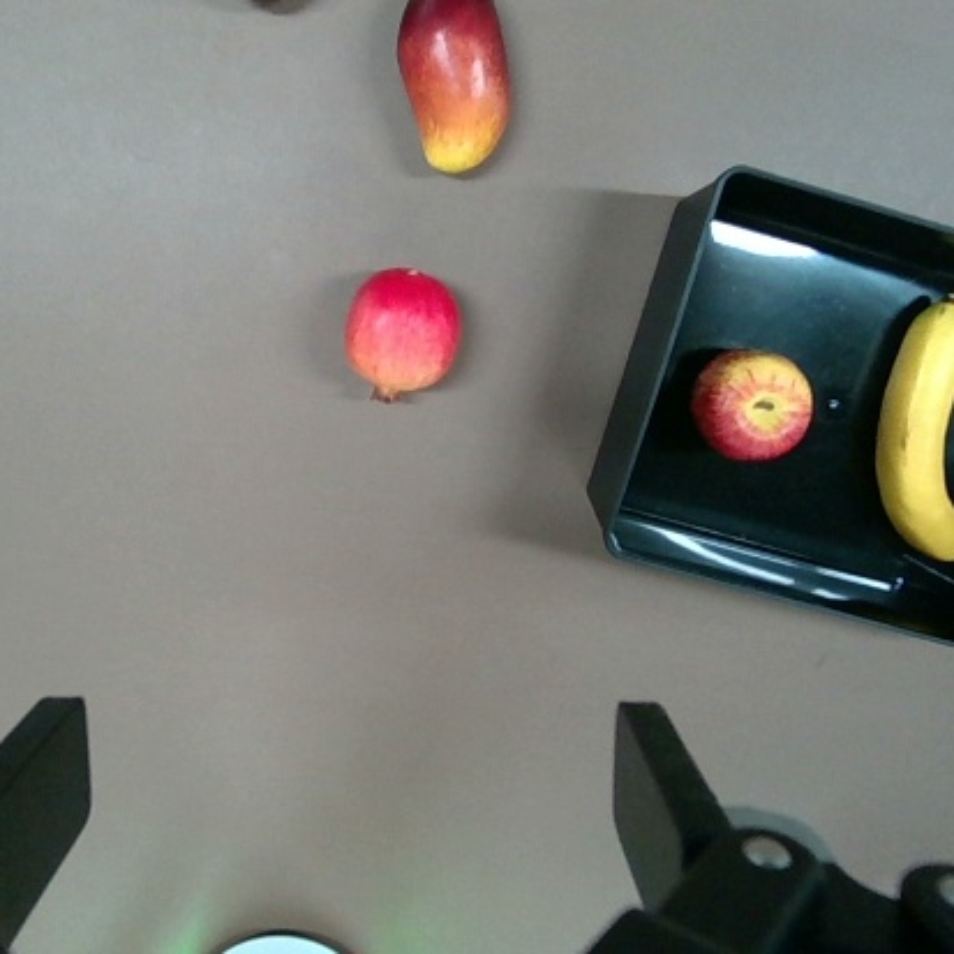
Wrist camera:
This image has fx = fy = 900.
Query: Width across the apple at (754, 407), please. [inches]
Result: 2.9 in
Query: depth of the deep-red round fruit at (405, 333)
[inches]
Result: 21.8 in
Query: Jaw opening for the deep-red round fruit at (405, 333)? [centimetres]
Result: 7.3 cm
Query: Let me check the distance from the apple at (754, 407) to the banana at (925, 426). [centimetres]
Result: 13.3 cm
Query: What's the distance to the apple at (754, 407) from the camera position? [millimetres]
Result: 573 mm
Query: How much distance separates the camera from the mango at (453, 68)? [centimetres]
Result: 54.3 cm
